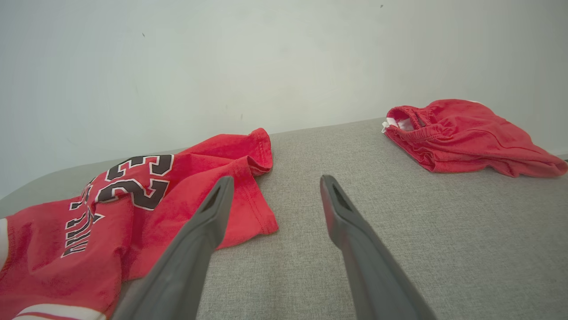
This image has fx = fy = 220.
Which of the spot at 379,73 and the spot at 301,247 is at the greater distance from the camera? The spot at 379,73.
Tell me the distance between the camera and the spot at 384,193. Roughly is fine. Roughly 10 in.
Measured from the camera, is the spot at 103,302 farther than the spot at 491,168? No.
